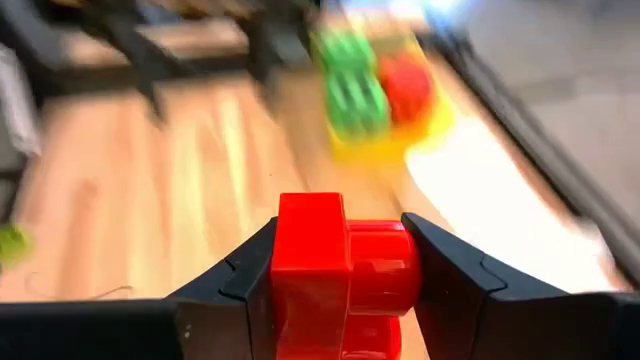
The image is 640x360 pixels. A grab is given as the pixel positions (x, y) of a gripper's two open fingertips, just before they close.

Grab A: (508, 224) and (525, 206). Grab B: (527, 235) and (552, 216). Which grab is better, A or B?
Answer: B

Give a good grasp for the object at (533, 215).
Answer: [[522, 230], [549, 207]]

